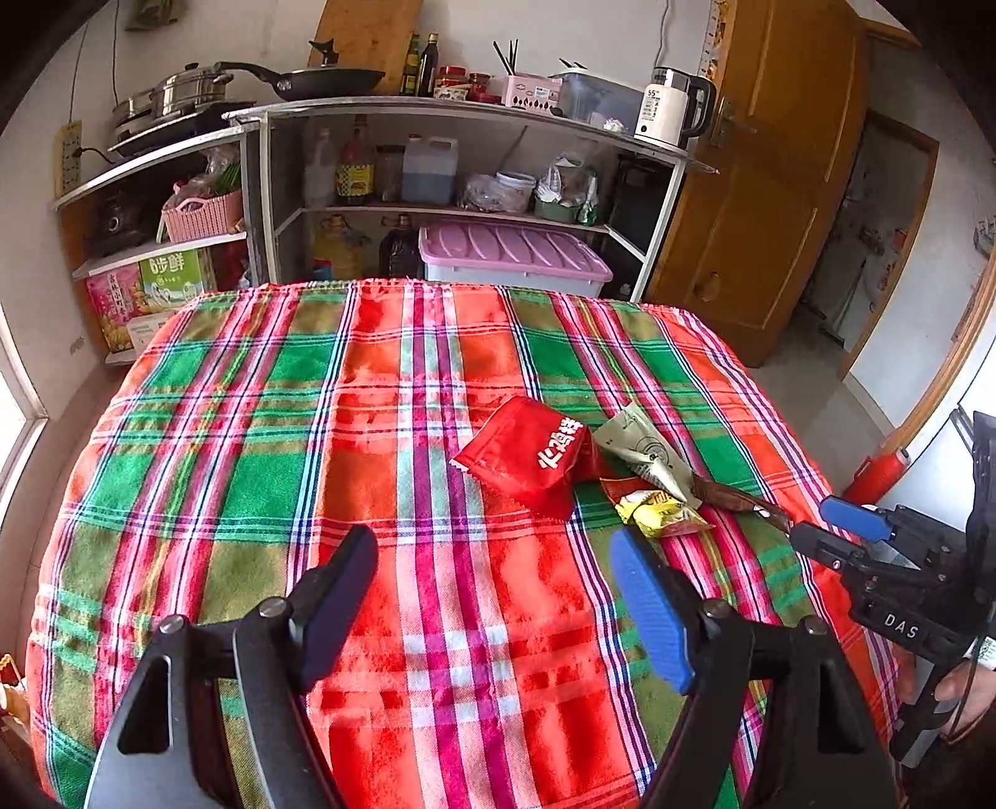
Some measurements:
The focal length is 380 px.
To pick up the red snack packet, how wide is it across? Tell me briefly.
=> Just about 2.4in.
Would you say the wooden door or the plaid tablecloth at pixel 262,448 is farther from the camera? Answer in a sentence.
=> The wooden door is farther.
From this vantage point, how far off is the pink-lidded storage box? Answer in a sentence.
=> Its depth is about 37.3in.
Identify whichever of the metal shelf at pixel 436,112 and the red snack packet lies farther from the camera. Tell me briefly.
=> The metal shelf, I'd say.
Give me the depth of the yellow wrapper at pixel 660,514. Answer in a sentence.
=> The yellow wrapper at pixel 660,514 sits about 6.6in away.
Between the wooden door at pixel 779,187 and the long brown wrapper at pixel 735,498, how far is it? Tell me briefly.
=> Roughly 52.9in in a straight line.
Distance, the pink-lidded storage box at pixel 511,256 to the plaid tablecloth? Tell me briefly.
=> Roughly 35.9in.
